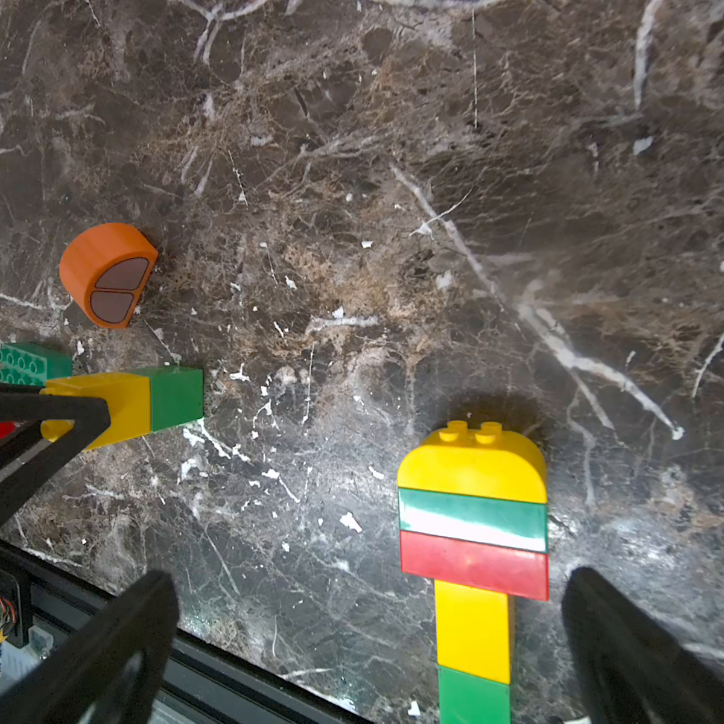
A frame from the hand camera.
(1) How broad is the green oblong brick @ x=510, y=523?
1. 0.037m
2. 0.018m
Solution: 2. 0.018m
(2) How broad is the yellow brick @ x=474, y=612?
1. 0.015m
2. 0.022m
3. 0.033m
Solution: 3. 0.033m
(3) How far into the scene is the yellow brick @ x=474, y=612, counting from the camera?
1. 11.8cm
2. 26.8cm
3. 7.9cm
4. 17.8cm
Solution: 4. 17.8cm
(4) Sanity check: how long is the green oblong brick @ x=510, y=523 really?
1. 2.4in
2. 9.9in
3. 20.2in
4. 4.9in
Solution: 1. 2.4in
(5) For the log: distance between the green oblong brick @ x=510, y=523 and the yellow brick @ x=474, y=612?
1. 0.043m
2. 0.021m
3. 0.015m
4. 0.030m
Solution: 1. 0.043m
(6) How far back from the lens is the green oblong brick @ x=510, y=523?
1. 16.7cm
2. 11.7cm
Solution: 1. 16.7cm
